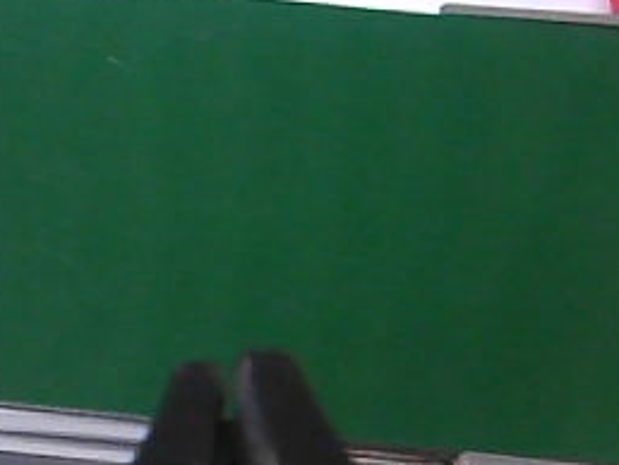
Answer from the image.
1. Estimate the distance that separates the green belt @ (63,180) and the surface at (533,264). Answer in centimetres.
12.6 cm
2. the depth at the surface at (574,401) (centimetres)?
29.0 cm
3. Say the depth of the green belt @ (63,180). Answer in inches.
12.4 in
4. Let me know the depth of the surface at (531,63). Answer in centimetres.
35.8 cm
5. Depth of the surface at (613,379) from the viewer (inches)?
11.6 in
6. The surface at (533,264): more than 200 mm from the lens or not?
yes
